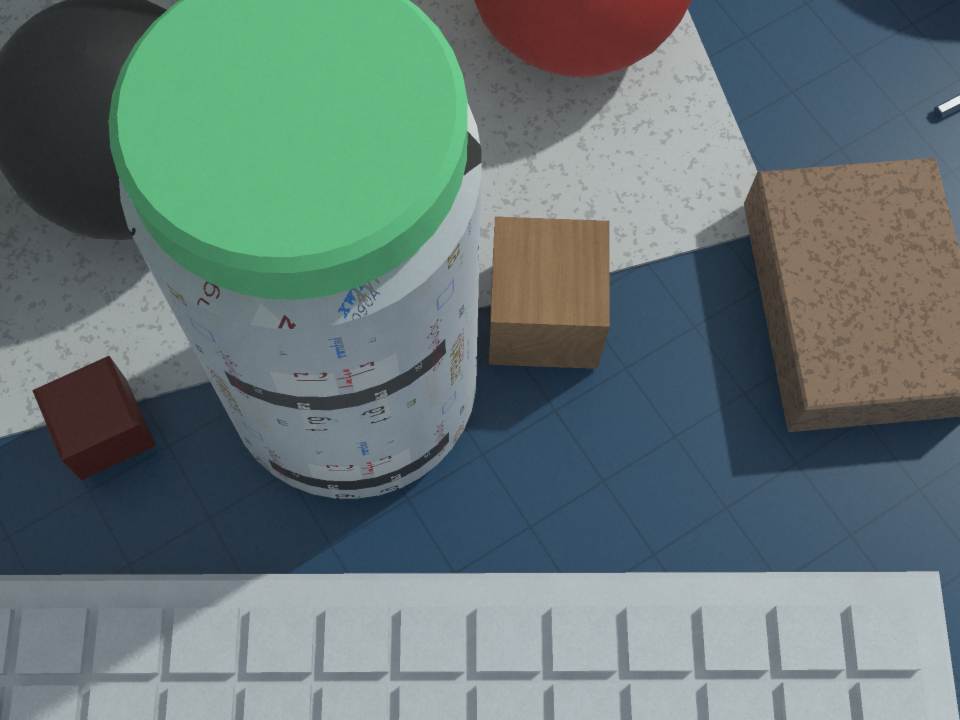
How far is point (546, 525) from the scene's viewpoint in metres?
0.345

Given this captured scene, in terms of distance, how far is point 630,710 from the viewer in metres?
0.313

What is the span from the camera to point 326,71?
0.226m

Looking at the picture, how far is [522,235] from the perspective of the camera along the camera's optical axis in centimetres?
34.0

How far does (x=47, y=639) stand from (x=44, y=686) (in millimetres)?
11

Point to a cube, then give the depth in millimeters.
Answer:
(93, 418), 330 millimeters

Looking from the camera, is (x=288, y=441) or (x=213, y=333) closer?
(x=213, y=333)

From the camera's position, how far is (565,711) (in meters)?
0.311

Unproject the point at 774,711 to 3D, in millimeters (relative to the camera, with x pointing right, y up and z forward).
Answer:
(73, -87, 314)

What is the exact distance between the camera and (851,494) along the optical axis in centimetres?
34.9

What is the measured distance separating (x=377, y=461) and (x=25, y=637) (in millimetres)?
99

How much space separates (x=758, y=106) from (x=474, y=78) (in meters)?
0.089

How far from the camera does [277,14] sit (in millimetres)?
230

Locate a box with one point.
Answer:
[859, 292]

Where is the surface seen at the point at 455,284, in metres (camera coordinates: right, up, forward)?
(-0.005, 0.015, 0.251)

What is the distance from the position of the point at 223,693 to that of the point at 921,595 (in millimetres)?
178

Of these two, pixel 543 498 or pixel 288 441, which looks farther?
pixel 543 498

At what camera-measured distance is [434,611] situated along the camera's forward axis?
31.9 cm
